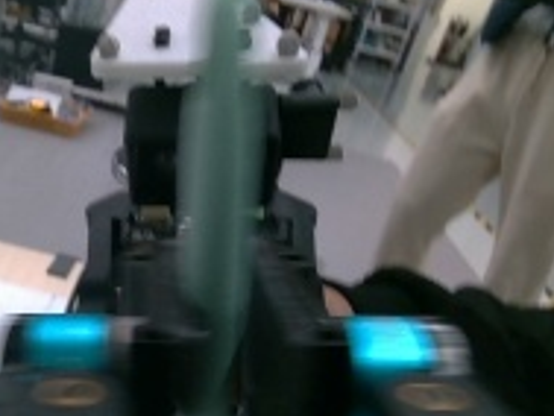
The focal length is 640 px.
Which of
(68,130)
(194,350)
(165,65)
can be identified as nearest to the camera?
(194,350)

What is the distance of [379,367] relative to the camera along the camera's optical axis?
0.08 metres

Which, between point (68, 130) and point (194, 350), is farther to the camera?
point (68, 130)

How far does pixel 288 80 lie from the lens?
0.16 meters

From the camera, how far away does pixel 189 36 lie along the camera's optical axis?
0.560ft

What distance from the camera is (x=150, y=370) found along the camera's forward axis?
0.273 feet

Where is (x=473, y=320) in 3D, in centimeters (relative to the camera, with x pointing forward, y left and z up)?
(30.4, -8.6, -5.1)

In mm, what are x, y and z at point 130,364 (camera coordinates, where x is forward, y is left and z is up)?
(82, 19, -21)

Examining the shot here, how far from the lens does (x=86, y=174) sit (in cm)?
252.1

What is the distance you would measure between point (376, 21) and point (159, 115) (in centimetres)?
436.3

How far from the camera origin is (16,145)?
8.483 ft

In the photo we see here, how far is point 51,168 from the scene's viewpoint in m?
2.45

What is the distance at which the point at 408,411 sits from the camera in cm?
7.3

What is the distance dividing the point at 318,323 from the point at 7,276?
0.51 metres

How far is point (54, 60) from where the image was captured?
3367 mm

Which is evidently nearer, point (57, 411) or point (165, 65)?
point (57, 411)

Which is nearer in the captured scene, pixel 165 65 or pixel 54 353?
pixel 54 353

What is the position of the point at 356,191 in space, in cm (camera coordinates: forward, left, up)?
(338.5, -38.0, 7.5)

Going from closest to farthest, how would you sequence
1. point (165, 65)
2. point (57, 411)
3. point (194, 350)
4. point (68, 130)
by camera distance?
point (57, 411)
point (194, 350)
point (165, 65)
point (68, 130)

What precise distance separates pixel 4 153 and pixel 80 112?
1.994ft

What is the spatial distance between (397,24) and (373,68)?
11.47 inches

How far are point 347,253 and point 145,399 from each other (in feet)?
8.26

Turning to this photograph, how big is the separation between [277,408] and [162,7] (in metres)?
0.13
